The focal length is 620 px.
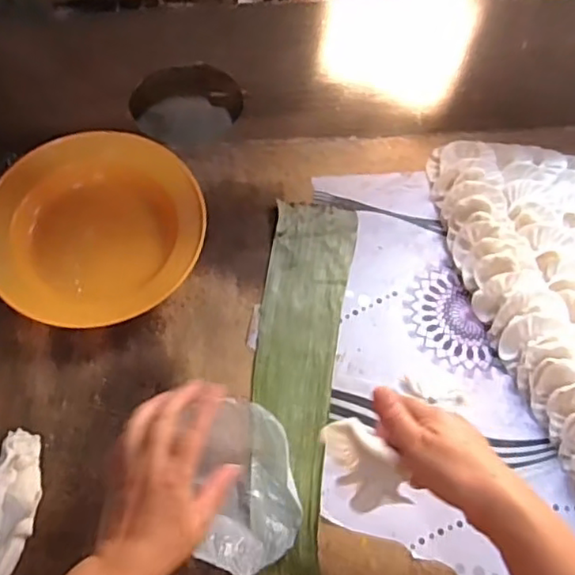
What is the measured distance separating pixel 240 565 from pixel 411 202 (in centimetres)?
40.8

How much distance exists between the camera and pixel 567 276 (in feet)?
2.029

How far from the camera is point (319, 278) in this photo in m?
0.640

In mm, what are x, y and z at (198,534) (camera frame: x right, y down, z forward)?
(-63, 173, 433)

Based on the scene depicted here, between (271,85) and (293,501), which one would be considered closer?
(293,501)

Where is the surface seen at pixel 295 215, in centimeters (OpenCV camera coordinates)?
(0.8, -7.7, 66.9)

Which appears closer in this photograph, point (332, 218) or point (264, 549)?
point (264, 549)

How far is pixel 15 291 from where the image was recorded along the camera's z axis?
1.939ft

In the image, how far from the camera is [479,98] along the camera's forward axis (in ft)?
2.271

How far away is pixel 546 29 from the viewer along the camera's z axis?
62.9cm

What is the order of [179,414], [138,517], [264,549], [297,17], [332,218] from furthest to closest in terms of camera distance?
[332,218]
[297,17]
[264,549]
[179,414]
[138,517]

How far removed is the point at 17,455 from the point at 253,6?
0.448 m

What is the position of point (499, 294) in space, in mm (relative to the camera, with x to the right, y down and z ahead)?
(207, 7, 612)

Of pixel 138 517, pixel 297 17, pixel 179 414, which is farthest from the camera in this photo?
pixel 297 17

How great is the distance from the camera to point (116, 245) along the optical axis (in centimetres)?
63.0

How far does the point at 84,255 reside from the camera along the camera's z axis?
626 millimetres

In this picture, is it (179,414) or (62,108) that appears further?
(62,108)

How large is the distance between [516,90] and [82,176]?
0.478 m

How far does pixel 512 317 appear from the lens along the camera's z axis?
60.2cm

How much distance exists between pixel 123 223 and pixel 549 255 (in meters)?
0.432

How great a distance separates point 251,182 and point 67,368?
277 millimetres

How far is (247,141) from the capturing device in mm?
719

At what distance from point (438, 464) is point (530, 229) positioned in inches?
12.77
